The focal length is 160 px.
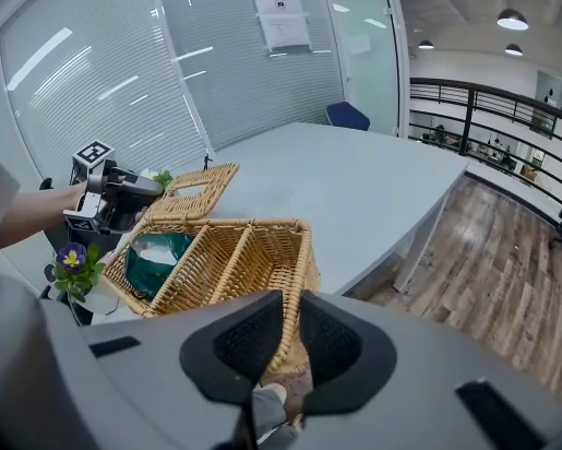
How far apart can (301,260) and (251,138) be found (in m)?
0.973

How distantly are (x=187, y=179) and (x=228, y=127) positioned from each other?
774 mm

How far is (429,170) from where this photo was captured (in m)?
0.283

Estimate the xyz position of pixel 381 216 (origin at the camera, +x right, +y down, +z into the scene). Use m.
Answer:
(0.161, -0.011, 0.238)

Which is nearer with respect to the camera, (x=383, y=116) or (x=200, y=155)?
(x=200, y=155)

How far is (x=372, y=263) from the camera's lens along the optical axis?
0.193 meters

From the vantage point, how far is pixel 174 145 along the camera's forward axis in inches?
31.10

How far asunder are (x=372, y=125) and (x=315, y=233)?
69.35 inches

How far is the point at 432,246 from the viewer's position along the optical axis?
0.880m

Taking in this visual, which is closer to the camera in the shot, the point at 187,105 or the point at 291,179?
the point at 291,179

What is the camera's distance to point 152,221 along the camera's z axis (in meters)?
0.235

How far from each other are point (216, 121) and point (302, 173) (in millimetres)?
757

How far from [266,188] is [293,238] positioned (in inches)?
10.32

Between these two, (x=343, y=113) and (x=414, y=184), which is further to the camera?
(x=343, y=113)

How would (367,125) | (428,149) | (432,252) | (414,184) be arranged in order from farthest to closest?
(367,125), (432,252), (428,149), (414,184)

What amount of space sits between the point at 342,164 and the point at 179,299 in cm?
42.9

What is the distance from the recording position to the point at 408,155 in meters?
0.350

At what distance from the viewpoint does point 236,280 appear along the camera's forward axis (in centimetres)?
14.8

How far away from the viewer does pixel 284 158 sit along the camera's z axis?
0.514 m

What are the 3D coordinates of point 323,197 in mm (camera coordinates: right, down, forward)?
(84, -55, 315)

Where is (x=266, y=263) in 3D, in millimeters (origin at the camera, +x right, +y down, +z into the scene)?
(-17, 46, 196)

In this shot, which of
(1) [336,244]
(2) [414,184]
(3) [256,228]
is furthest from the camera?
(2) [414,184]

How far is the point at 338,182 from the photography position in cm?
33.6
